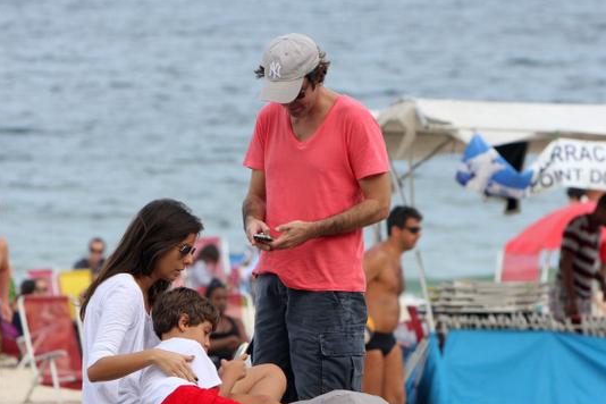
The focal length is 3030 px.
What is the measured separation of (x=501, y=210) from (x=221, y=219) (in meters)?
5.02

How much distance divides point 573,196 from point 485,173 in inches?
296

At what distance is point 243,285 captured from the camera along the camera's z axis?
97.4 ft

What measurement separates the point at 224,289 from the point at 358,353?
1072 centimetres

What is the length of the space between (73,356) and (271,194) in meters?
11.0

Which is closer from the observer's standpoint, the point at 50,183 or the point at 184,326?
the point at 184,326

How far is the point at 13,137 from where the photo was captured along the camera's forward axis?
247ft

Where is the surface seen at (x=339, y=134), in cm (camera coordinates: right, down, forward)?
(13, -24, 1081)

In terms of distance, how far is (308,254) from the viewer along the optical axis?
35.5ft

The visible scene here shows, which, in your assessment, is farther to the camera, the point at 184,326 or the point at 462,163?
the point at 462,163

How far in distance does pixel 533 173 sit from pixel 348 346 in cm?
721

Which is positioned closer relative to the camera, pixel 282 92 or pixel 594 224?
pixel 282 92

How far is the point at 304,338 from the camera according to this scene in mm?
10803

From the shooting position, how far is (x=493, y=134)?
63.8ft

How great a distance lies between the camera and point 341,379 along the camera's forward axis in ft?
35.7

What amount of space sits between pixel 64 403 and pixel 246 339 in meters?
1.89

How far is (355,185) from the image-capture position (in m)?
11.0

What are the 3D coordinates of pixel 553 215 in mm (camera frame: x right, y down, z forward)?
(2024, 106, 24541)

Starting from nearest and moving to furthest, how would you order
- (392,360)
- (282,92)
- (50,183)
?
(282,92)
(392,360)
(50,183)

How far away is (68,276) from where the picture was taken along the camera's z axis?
2877 centimetres

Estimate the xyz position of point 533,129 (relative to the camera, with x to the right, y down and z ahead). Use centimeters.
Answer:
(150, -47, 1974)

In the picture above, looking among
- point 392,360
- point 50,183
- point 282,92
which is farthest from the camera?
point 50,183

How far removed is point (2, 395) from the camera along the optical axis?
914 inches
